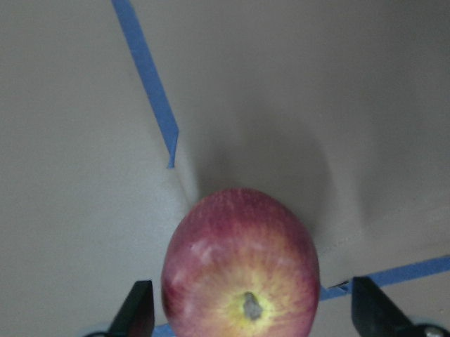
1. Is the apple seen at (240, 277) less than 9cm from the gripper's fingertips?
Yes.
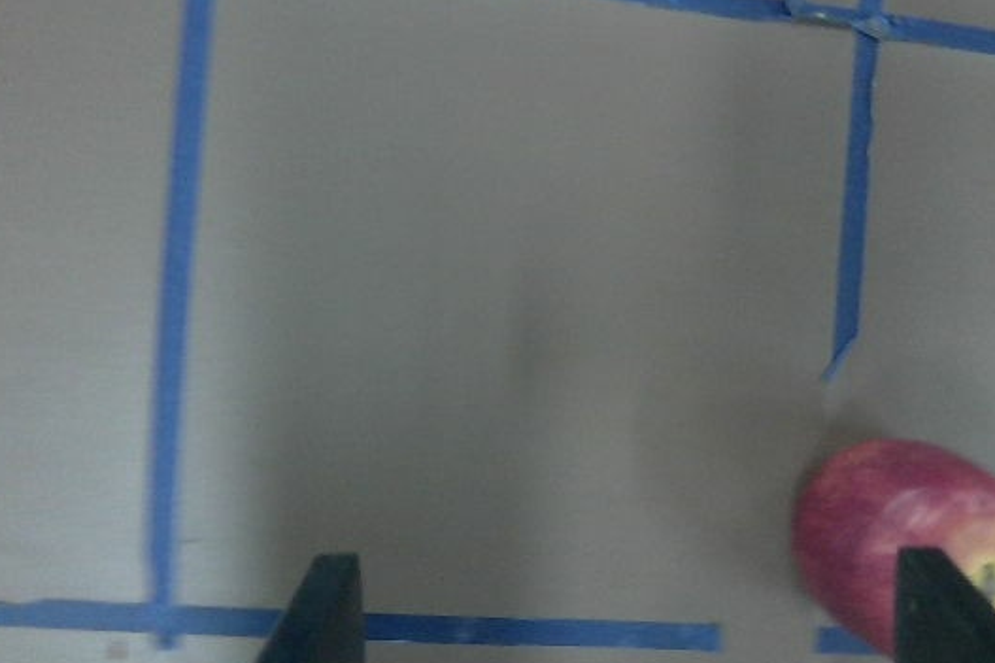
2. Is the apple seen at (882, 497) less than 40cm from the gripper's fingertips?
Yes.
